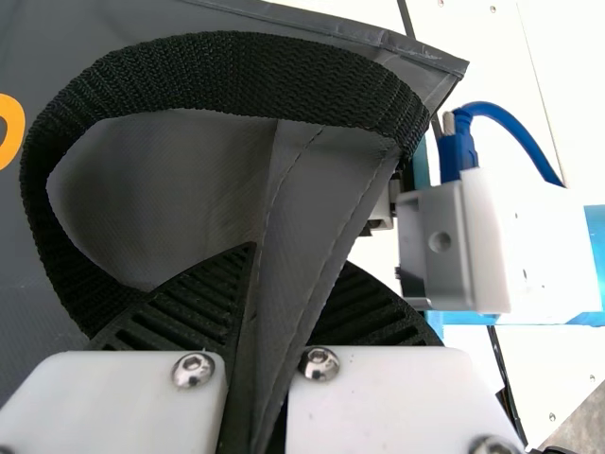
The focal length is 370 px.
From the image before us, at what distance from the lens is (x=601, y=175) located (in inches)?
24.43

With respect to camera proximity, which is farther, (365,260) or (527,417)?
(527,417)

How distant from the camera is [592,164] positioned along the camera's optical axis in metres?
0.62

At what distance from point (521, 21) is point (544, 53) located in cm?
7.2

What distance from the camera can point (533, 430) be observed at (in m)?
0.54

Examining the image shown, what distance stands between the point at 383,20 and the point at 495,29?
0.842 feet

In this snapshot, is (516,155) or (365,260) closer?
(365,260)

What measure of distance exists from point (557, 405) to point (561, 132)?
1.497 ft

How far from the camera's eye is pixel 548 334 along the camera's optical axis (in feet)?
1.92

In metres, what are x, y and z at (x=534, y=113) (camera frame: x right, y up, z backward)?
(0.406, 0.188, -0.638)

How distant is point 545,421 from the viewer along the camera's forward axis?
1.820ft

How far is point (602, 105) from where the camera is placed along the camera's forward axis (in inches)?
23.43

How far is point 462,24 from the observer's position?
1.876ft

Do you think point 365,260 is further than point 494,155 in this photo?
No

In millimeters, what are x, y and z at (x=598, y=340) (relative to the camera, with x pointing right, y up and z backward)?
(528, -213, -651)

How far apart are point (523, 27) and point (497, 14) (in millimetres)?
72

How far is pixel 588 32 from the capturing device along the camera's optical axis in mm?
588
